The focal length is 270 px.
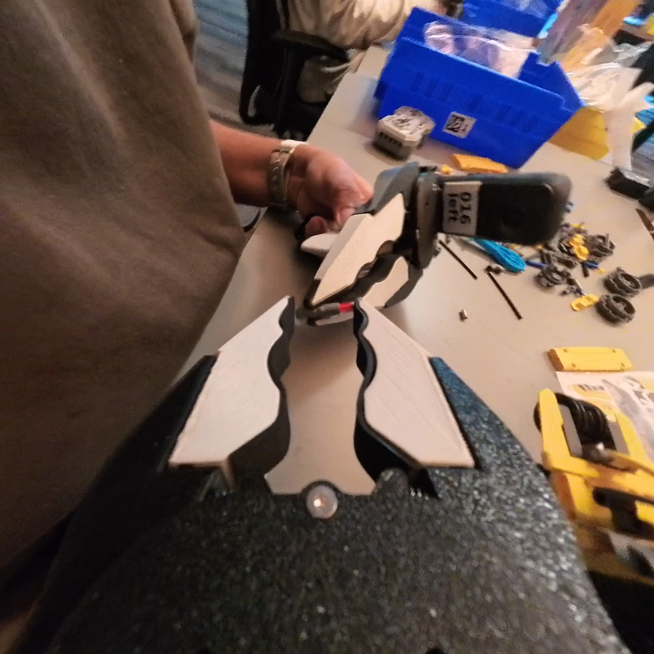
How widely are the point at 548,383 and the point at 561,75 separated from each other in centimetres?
55.6

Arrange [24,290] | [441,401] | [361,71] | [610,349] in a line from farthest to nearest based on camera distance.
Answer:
[361,71]
[610,349]
[24,290]
[441,401]

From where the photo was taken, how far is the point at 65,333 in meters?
0.12

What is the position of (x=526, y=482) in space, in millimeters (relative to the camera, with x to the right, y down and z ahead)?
(43, 34, 59)

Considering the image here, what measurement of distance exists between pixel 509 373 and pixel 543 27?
1.62 meters

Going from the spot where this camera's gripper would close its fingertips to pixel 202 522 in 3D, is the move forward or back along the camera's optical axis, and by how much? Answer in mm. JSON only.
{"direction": "back", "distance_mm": 104}

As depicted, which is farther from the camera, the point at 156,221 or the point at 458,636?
the point at 156,221

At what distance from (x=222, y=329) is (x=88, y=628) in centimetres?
19.7

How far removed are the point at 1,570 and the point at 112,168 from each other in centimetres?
18.9

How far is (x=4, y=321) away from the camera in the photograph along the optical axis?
97mm

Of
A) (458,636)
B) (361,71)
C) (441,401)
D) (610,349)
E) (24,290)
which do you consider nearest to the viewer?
(458,636)

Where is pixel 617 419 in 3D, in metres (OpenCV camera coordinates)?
(0.181, 0.058, 0.171)

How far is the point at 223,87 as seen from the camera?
6.071ft

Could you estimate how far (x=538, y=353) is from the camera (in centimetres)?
27.9

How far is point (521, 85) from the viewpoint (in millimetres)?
387

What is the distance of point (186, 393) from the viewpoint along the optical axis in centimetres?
7.9

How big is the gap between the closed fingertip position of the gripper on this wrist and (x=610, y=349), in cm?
33.4

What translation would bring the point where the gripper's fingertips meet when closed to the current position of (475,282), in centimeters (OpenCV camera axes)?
(17.0, -3.7, 16.2)

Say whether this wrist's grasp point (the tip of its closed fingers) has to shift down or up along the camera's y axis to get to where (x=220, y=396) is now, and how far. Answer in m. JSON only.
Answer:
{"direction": "down", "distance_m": 0.034}

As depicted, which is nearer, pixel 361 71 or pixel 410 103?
pixel 410 103

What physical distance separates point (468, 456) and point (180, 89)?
223mm

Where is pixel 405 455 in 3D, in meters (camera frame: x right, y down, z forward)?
(0.018, 0.030, 0.065)

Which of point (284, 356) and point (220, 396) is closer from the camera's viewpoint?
point (220, 396)

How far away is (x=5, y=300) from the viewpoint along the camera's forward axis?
9.7 centimetres

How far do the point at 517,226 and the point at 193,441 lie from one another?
8.82 inches

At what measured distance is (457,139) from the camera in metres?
0.47

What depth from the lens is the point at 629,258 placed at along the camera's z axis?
1.333 ft
